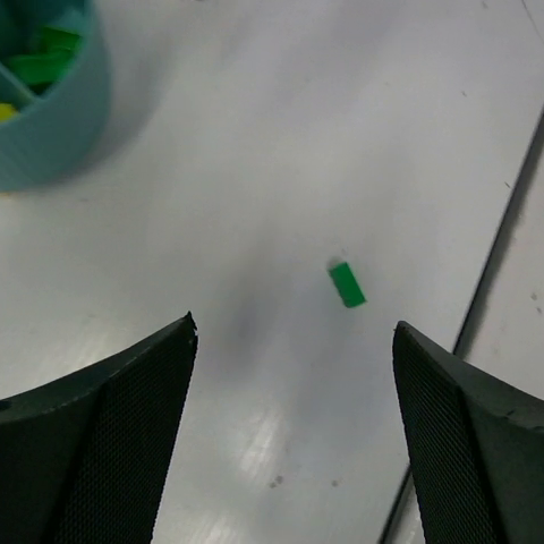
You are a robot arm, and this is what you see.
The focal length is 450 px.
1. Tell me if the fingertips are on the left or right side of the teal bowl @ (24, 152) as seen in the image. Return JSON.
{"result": "right"}
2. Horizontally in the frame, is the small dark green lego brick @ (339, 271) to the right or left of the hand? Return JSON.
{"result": "right"}
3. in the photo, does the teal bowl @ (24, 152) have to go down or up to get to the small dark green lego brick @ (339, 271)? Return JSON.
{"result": "down"}
